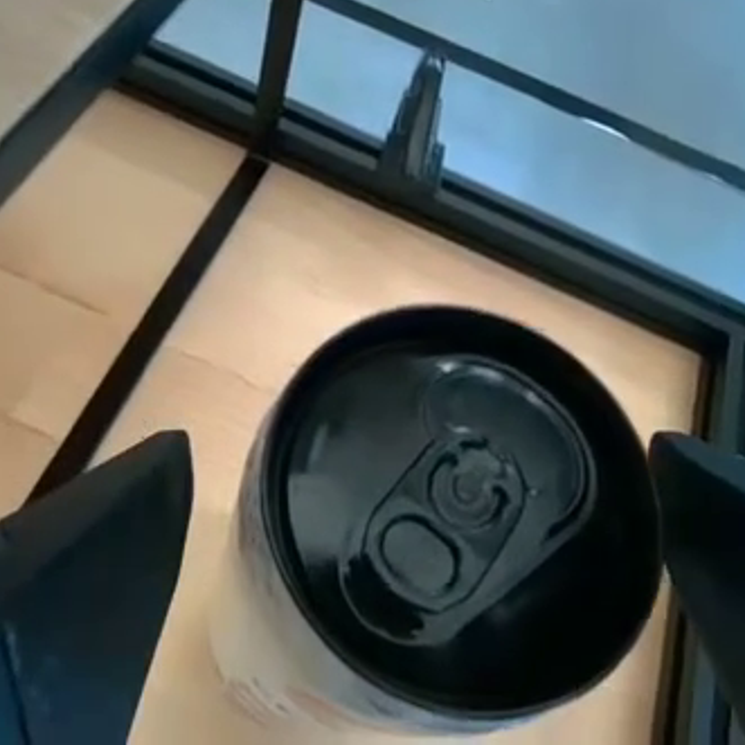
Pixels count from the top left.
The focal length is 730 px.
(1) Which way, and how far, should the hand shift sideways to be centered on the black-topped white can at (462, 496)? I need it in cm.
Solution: Close to 0.4 centimeters to the right.
